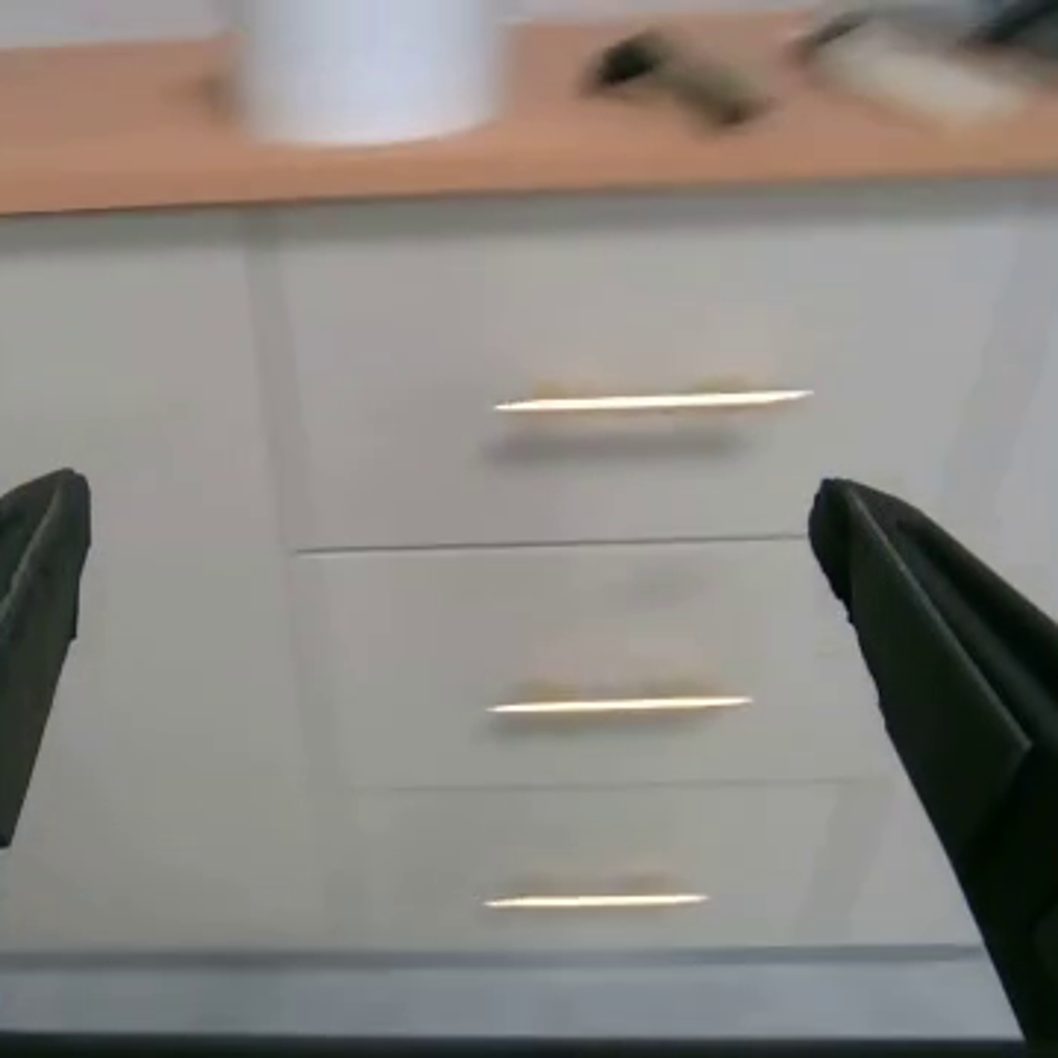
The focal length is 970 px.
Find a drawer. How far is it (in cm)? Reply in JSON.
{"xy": [471, 307], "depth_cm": 51.5}
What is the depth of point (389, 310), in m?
0.516
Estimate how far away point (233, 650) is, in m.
0.663
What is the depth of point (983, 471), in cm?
58.4
